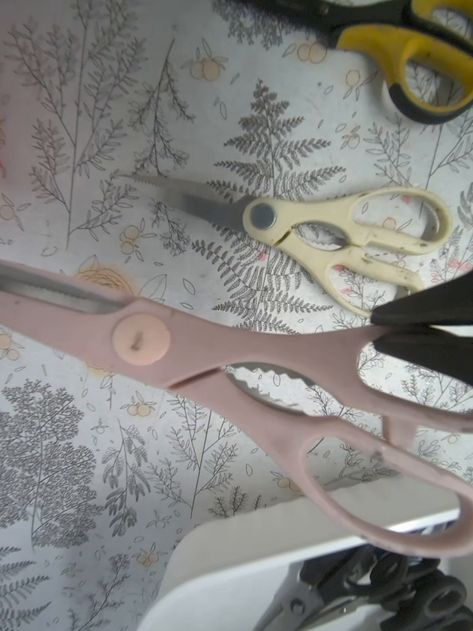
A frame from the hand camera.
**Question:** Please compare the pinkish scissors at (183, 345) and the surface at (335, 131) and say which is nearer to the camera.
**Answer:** the pinkish scissors at (183, 345)

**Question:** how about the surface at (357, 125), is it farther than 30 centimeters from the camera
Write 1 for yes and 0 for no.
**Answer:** 0

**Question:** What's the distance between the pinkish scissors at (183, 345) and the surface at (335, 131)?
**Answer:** 17.0 centimeters

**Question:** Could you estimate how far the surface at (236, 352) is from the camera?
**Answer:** 8.4 centimeters

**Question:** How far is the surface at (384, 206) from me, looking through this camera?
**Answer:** 18.0 centimeters

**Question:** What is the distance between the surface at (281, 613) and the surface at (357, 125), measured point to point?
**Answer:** 33.3 centimeters

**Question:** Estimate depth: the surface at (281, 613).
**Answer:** 17.6 centimeters

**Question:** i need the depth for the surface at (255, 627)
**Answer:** 18.6 centimeters

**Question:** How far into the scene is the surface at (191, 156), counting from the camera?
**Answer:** 17.5 centimeters

